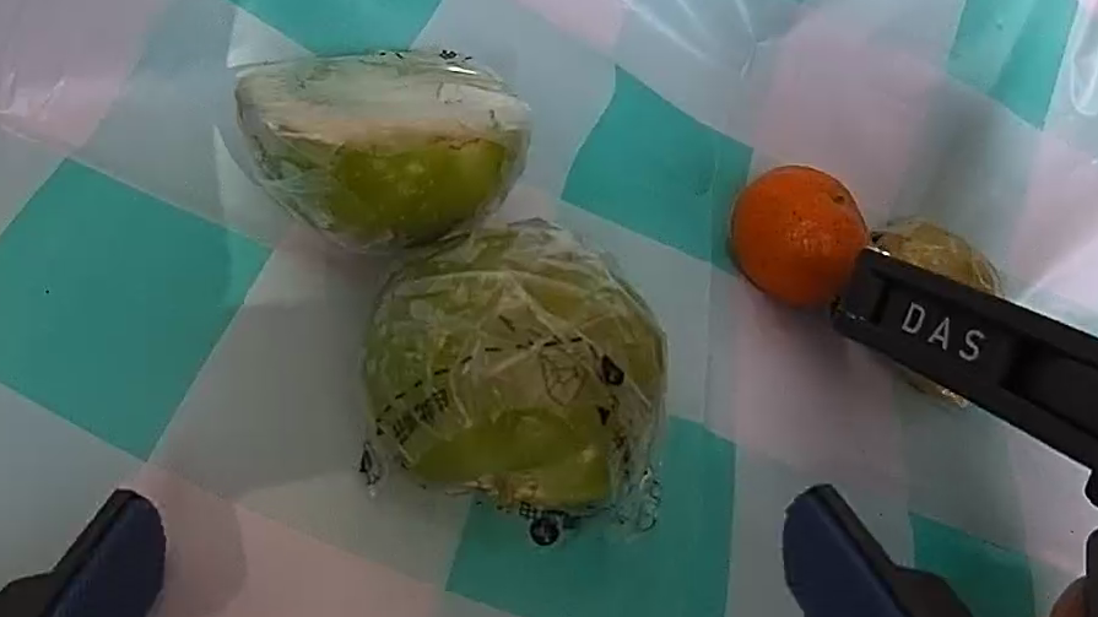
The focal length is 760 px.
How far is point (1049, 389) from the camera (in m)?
0.104
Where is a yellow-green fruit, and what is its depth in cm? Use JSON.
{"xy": [388, 146], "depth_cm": 13.8}
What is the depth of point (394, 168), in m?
0.138
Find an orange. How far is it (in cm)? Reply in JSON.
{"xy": [796, 218], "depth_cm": 19.0}
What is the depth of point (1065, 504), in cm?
19.2
